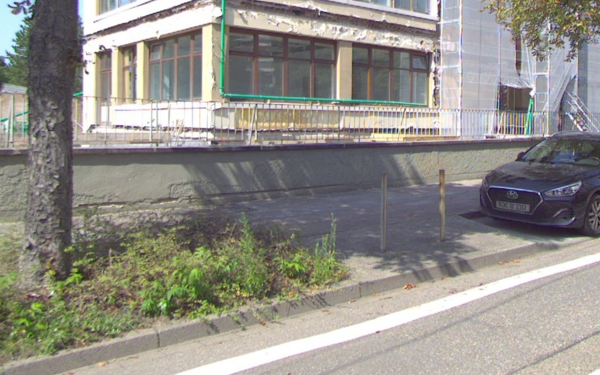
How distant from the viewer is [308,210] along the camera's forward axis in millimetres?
9667

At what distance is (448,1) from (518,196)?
64.3 feet

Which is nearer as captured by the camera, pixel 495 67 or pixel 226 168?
pixel 226 168

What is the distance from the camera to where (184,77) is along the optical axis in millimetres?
26201

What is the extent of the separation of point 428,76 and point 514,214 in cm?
1951

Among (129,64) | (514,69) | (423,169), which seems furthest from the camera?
(514,69)

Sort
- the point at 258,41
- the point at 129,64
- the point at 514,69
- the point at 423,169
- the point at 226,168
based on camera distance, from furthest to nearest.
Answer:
1. the point at 514,69
2. the point at 129,64
3. the point at 258,41
4. the point at 423,169
5. the point at 226,168

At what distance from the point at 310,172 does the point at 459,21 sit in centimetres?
1729

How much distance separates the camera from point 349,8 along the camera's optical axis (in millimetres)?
23578

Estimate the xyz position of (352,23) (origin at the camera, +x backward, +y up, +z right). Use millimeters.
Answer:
(-23945, 6508, 2174)

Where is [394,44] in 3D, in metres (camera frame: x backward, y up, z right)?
(-25.46, 6.03, 4.13)

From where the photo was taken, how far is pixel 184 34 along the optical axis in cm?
2226

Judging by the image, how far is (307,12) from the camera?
74.1 feet

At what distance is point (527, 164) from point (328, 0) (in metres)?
15.5

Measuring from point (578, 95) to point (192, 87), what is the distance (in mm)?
20238

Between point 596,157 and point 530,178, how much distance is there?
4.56ft

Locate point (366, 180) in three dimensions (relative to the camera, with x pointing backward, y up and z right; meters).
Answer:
(-12.44, 0.16, 1.40)

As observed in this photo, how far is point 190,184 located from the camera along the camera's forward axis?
1002 cm

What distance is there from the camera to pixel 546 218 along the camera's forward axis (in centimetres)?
846

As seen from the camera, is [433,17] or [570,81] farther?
[570,81]

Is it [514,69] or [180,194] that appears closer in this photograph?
[180,194]

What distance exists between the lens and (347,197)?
11102 mm

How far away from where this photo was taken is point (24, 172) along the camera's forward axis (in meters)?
8.46
